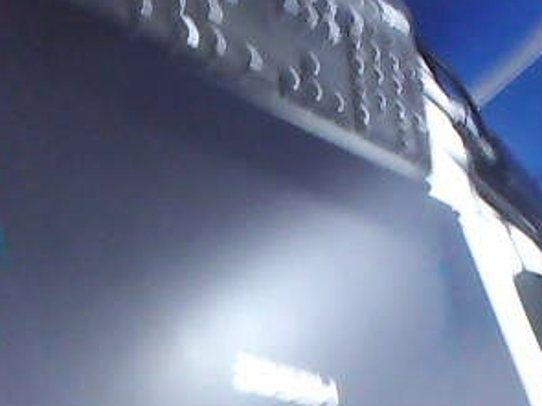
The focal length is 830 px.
- Depth to the lid @ (x=124, y=351), please. Report lengths in centimeters. A rough figure will do.
= 28
- Say which is nearer to the lens: the spot at (x=124, y=96) or the spot at (x=43, y=318).
= spot at (x=43, y=318)
- At what distance from the camera does the spot at (x=252, y=215) appear, in centimeters? A rough figure will do.
= 38
- Please tell me whether the spot at (x=430, y=405) or the spot at (x=190, y=392) is farther from the camera.
= spot at (x=430, y=405)
